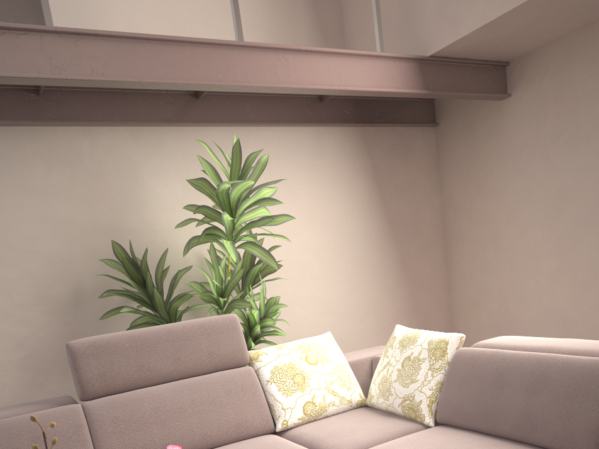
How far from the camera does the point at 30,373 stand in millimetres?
3089

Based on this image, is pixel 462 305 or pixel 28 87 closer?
pixel 28 87

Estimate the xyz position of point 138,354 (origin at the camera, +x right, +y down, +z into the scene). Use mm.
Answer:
(-709, 559, 2478)

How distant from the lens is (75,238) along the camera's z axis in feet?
10.9

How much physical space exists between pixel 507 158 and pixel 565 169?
0.47 metres

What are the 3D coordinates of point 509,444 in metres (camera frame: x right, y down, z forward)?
(0.76, 0.78, 1.92)

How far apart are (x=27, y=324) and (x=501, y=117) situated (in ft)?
10.7

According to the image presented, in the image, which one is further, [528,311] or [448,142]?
[448,142]

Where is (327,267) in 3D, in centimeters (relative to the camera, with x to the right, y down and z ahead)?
(20, 30, 408)

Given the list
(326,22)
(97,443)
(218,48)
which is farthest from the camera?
(326,22)

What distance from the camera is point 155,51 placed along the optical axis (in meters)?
2.95

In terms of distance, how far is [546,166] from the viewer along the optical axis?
149 inches

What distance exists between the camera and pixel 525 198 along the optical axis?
12.9ft

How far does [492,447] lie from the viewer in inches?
75.3

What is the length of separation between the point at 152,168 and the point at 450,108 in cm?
225

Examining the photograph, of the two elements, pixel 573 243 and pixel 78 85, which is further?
pixel 573 243

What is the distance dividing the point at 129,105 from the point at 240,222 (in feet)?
3.21

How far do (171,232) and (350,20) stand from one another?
6.46 ft

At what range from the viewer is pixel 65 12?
359 centimetres

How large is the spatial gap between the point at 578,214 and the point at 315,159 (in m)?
1.73

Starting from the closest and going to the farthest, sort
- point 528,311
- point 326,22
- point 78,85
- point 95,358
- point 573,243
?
point 95,358 < point 78,85 < point 573,243 < point 528,311 < point 326,22

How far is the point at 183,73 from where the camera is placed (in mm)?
2999

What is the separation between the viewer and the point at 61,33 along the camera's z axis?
2.75m
